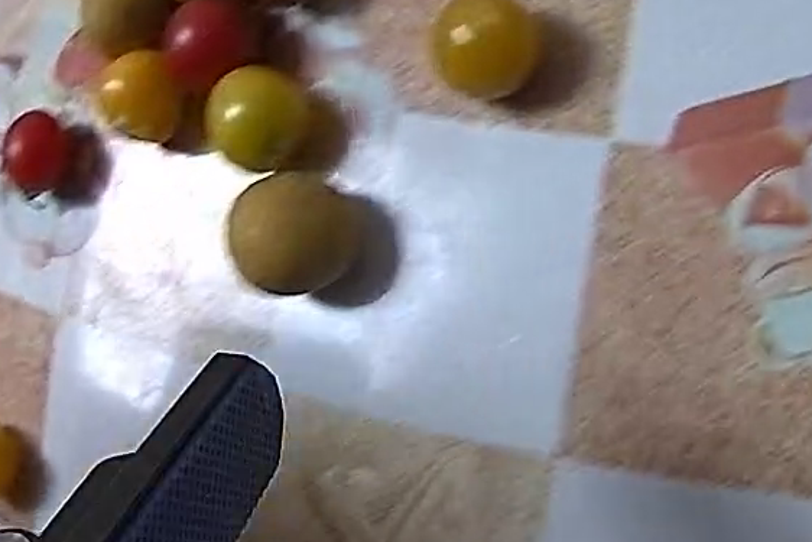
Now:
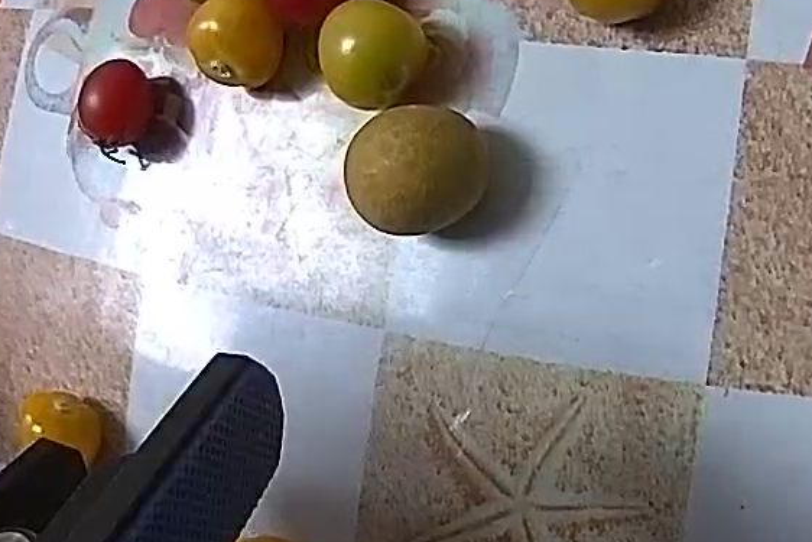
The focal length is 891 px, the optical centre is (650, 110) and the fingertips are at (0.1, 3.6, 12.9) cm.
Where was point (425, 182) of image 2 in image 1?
[292, 251]
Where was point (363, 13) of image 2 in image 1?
[250, 81]
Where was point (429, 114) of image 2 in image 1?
[301, 185]
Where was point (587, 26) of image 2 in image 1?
[460, 101]
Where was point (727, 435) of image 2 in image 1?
[575, 507]
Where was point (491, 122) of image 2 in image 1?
[365, 193]
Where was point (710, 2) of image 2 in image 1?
[579, 80]
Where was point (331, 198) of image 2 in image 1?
[223, 255]
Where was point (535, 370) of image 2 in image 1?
[397, 433]
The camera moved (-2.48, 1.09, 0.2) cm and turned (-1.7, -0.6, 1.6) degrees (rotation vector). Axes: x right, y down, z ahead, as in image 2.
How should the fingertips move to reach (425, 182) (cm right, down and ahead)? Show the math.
In image 1: (292, 251)
Lens distortion: too large to triangulate
Depth ≈ 15.8 cm
Right of the camera = (x − centre x) × depth ÷ focal length = (425 − 650) × 15.8 ÷ 891 = -4.0 cm
Down from the camera = (y − centre y) × depth ÷ focal length = (182 − 110) × 15.8 ÷ 891 = 1.3 cm
From the fingertips = (right, down, depth) − fingertips = (-4.0, 1.3, 15.8) − (0.1, 3.6, 12.9) = (-4.1, -2.3, 2.9) cm
Is that point where the fingertips would close? no
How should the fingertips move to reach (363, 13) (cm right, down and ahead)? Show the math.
In image 1: (250, 81)
Lens distortion: too large to triangulate
Depth ≈ 16.9 cm
Right of the camera ≈ -5.7 cm
Down from the camera ≈ -1.9 cm
From the fingertips = (right, down, depth) − fingertips = (-5.7, -1.9, 16.9) − (0.1, 3.6, 12.9) = (-5.8, -5.5, 4.0) cm
Is that point where the fingertips would close? no
